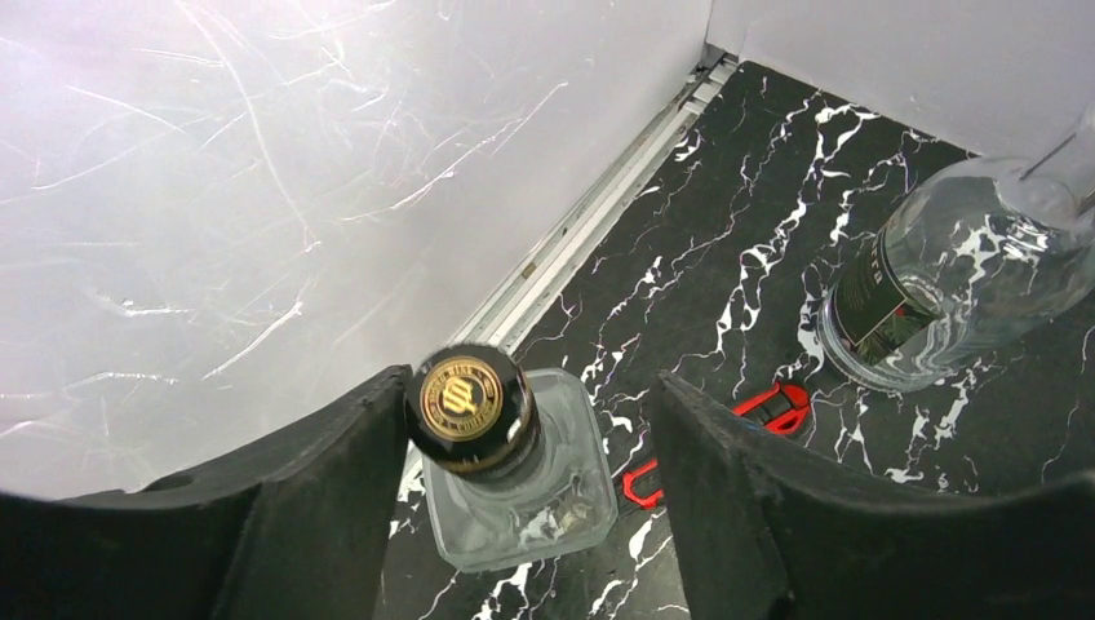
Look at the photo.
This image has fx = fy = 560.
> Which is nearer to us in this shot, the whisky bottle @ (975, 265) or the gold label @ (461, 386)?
the gold label
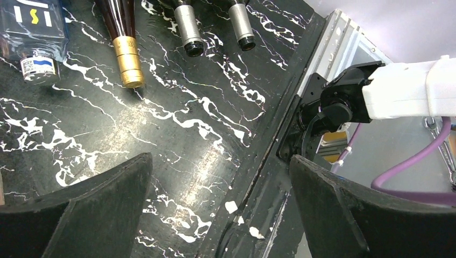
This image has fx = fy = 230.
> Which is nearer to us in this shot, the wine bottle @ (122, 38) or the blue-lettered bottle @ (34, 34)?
the blue-lettered bottle
